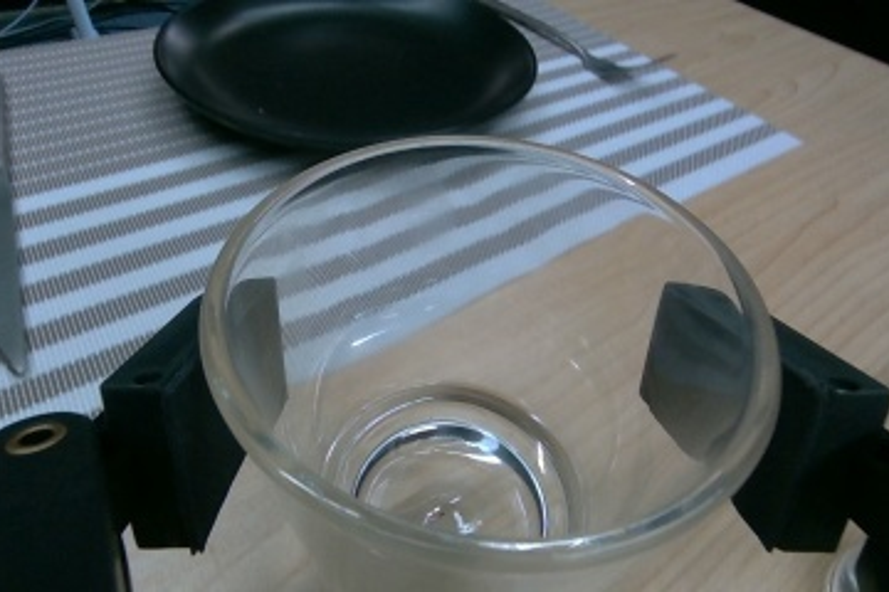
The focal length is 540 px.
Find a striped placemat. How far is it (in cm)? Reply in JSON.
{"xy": [139, 181], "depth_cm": 25.0}
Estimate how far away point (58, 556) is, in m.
0.048
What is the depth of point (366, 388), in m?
0.138
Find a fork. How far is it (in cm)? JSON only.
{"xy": [613, 72], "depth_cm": 36.5}
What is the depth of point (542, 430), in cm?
13.6
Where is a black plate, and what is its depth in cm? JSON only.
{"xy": [337, 75], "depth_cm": 31.9}
